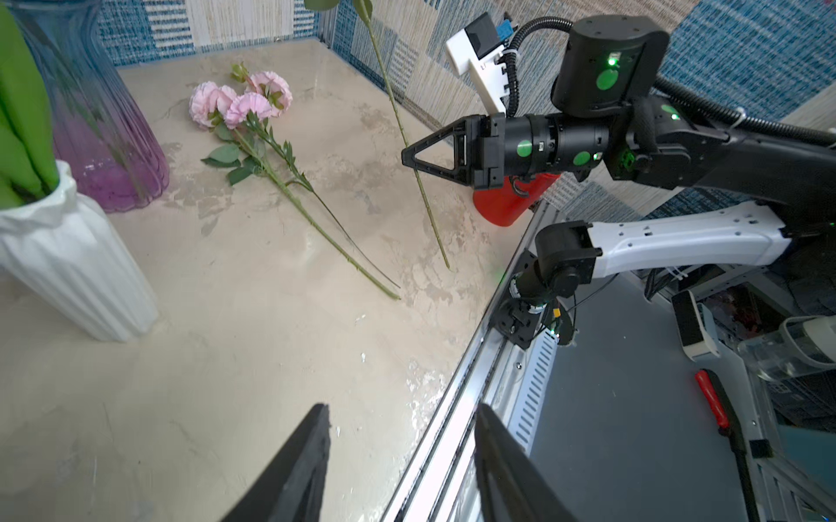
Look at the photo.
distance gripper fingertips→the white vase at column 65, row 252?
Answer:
0.251 m
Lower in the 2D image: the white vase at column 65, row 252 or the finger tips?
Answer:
the finger tips
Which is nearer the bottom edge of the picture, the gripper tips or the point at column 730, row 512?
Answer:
the point at column 730, row 512
